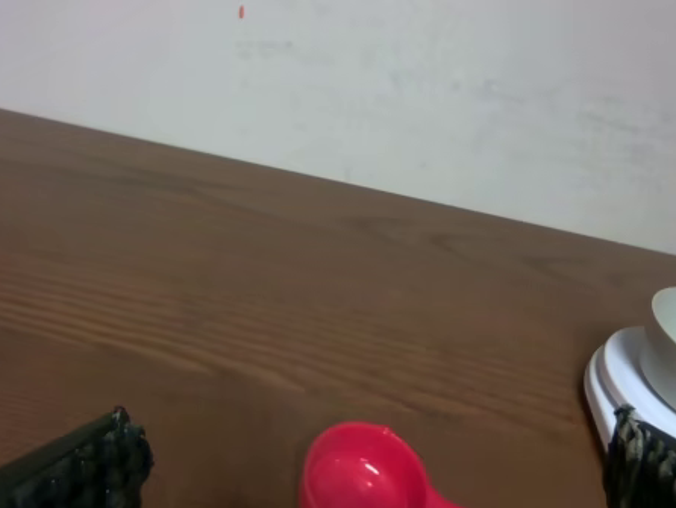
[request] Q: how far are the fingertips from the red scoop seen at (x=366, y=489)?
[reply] roughly 18.7 centimetres
